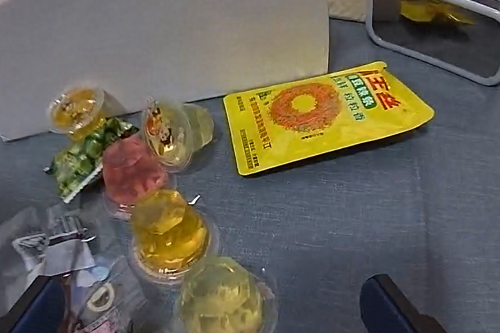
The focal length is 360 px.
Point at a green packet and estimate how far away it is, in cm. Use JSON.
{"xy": [75, 166], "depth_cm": 20.2}
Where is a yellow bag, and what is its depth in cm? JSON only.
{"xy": [278, 125], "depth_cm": 21.4}
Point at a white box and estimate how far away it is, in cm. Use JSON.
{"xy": [201, 4], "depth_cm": 21.2}
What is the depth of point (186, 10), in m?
0.215
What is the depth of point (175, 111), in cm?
20.3
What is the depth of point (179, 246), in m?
0.163
